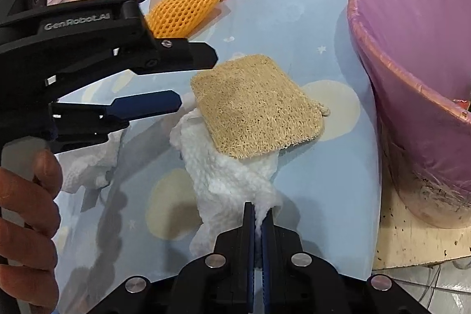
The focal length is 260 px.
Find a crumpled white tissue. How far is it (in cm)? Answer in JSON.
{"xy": [228, 176], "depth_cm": 13.8}
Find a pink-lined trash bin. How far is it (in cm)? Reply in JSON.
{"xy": [462, 56], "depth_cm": 22.6}
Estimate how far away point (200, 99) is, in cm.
16.6
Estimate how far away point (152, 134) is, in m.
0.220
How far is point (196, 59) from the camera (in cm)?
14.1
